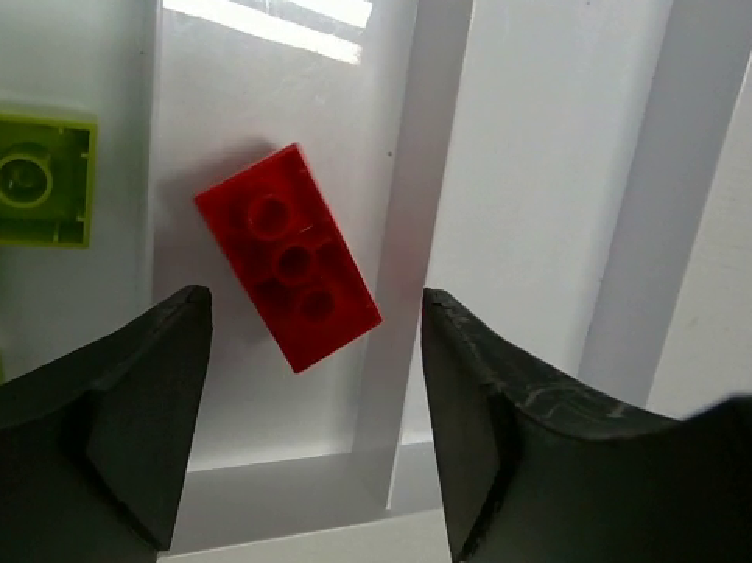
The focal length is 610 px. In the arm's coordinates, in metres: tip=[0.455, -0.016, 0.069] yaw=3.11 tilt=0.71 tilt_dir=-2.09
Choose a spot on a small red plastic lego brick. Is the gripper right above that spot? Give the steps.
Small red plastic lego brick: pixel (273, 224)
Going straight down, the gripper lands at: (284, 272)
Offset right in the picture ~ -0.002 m
Offset up in the picture ~ 0.014 m
Picture right, in the arm's axes = (cos(yaw), sin(yaw)) = (cos(3.11), sin(3.11)) = (-1.000, 0.032)
Picture up, in the arm's axes = (-sin(yaw), cos(yaw)) = (-0.032, -1.000)
Move = offset right * picture right + offset up * picture up = -0.002 * (-1.000, 0.032) + 0.014 * (-0.032, -1.000) = (0.002, -0.014) m
Goal = tip + move = (0.455, -0.016) + (0.002, -0.014) = (0.457, -0.030) m
Length of the move = sqrt(0.002**2 + (-0.014)**2) = 0.014 m
Lined up (within 0.02 m)? 0.014 < 0.02, so yes
